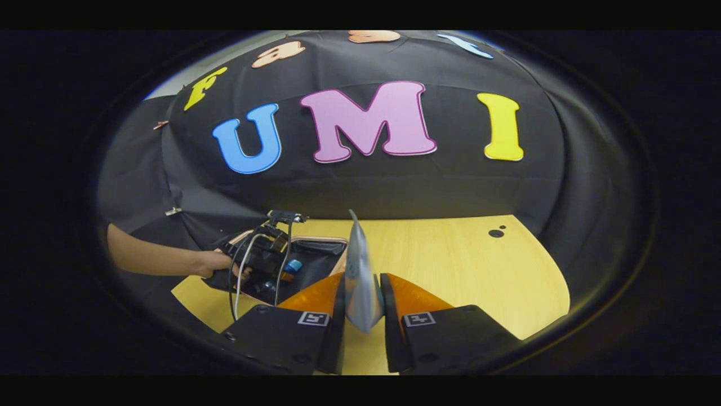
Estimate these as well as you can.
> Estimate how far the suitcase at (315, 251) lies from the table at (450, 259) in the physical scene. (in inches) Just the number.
15.2
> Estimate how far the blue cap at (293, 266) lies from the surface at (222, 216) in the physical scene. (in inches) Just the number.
25.0
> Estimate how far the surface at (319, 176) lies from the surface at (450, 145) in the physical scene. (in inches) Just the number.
17.2
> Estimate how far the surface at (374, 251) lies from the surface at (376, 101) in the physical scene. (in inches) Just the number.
19.4
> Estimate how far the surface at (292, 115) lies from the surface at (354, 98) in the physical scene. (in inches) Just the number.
8.2
